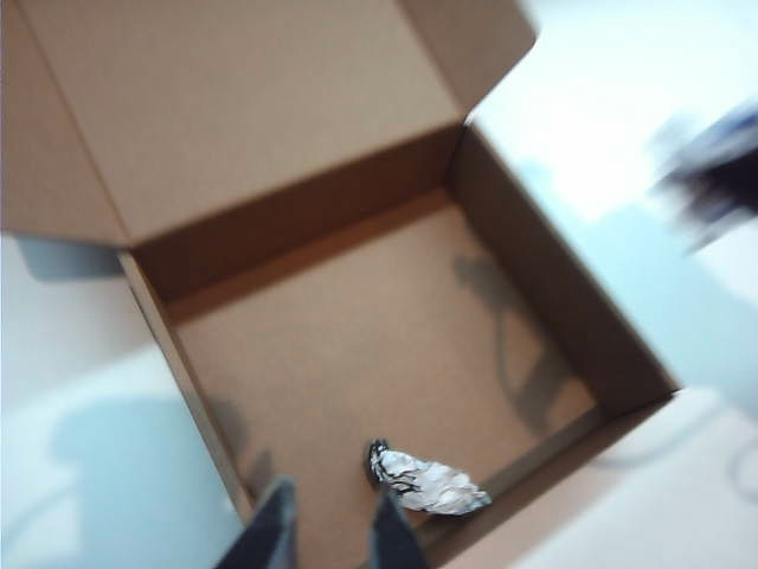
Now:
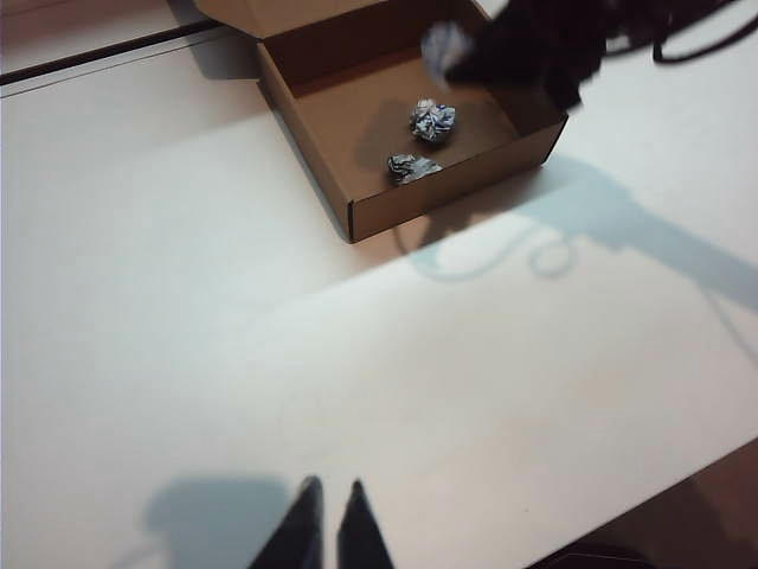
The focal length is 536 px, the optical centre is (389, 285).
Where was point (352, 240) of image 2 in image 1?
out of view
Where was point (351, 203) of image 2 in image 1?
out of view
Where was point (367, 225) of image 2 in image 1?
out of view
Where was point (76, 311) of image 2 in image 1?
out of view
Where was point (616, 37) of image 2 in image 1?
moved
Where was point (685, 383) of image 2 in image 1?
out of view
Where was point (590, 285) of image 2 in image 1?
out of view
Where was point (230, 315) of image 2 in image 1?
out of view
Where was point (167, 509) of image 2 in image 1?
out of view
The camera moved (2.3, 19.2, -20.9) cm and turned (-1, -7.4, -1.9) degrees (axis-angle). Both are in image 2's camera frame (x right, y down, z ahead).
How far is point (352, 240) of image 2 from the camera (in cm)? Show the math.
In image 1: out of view, so can't triangulate
Depth ≈ 45.9 cm
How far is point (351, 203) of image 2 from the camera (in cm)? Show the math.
In image 1: out of view, so can't triangulate
Depth ≈ 40.9 cm
